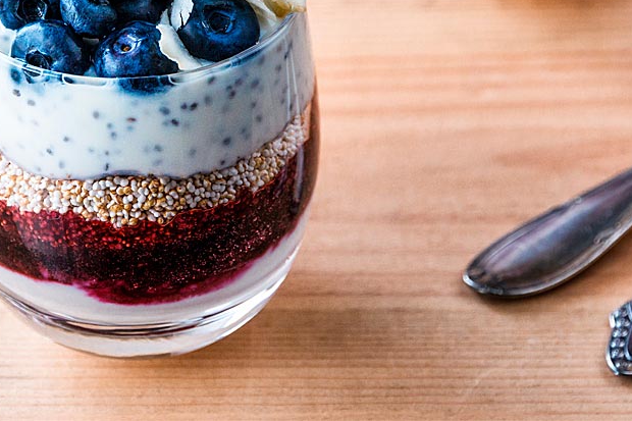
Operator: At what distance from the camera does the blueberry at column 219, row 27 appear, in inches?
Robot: 13.4 in.
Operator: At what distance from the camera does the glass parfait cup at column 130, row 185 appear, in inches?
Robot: 13.6 in.
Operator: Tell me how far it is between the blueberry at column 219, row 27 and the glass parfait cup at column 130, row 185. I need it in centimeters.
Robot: 3.6 cm.
